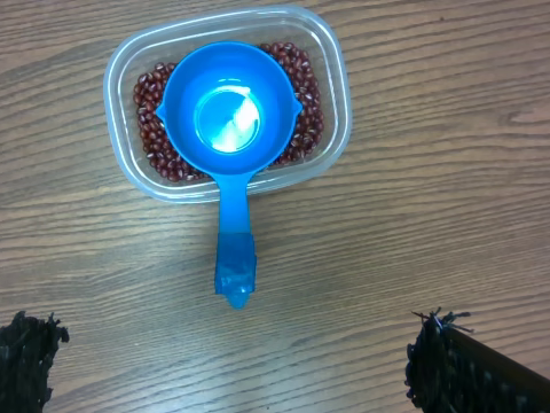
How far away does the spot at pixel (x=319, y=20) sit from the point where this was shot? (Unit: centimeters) 24.0 centimeters
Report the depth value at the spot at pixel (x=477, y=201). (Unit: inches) 13.6 inches
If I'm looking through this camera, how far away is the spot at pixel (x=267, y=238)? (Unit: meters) 0.323 meters
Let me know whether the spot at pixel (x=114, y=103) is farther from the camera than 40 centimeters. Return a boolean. false
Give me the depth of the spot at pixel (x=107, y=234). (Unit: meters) 0.304 meters
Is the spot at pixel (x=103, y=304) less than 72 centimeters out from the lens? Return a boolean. true
